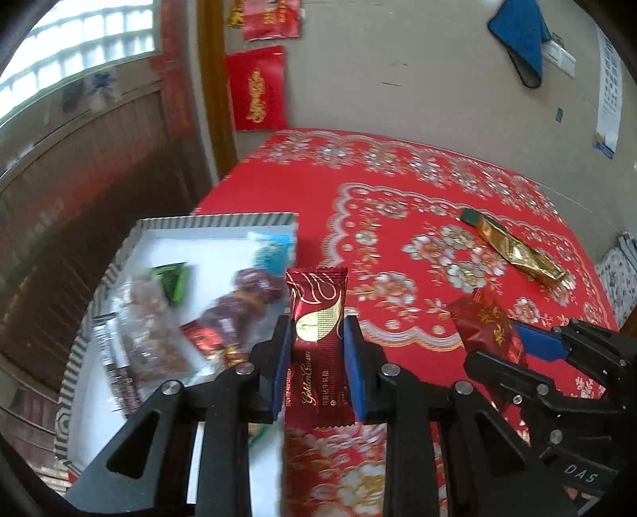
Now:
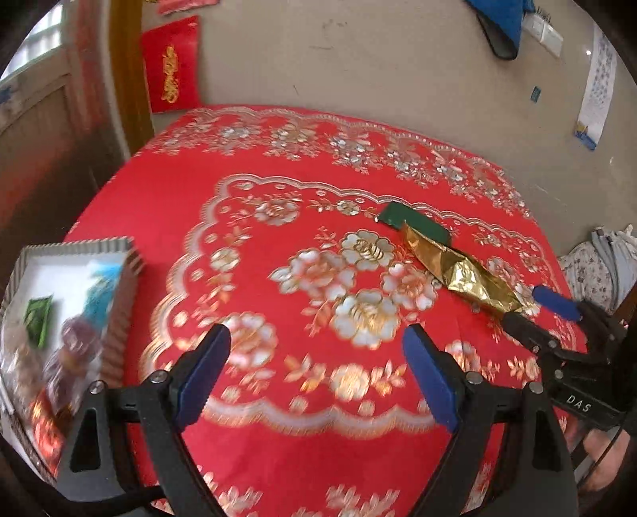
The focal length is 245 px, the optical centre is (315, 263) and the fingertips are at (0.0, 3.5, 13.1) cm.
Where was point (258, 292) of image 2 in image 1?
[397, 258]
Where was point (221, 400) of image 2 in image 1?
[387, 327]
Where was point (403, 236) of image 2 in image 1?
[478, 229]
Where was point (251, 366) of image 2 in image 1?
[403, 305]
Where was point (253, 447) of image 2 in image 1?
[414, 359]
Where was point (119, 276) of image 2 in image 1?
[289, 242]
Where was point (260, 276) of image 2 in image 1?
[395, 249]
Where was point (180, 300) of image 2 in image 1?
[338, 263]
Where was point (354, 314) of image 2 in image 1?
[459, 275]
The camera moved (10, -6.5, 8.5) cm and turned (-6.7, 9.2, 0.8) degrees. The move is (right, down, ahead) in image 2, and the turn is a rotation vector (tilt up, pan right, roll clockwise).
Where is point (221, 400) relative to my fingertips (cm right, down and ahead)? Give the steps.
Same point in image 1: (387, 327)
Lens distortion: too large to triangulate
Estimated depth ≈ 15.0 cm
Right of the camera ≈ -6.9 cm
Down from the camera ≈ 10.1 cm
From the fingertips = (right, down, depth) − fingertips = (-6.9, 10.1, 15.0) − (0.0, 3.5, 13.1) = (-6.9, 6.6, 1.9) cm
Would closing now pinch that exact spot? no
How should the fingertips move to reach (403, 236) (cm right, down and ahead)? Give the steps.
Same point in image 1: (478, 229)
Lens distortion: too large to triangulate
Estimated depth ≈ 25.1 cm
Right of the camera ≈ 9.4 cm
Down from the camera ≈ -2.9 cm
From the fingertips = (right, down, depth) − fingertips = (9.4, -2.9, 25.1) − (0.0, 3.5, 13.1) = (9.4, -6.4, 12.0) cm
Would closing now pinch that exact spot? no
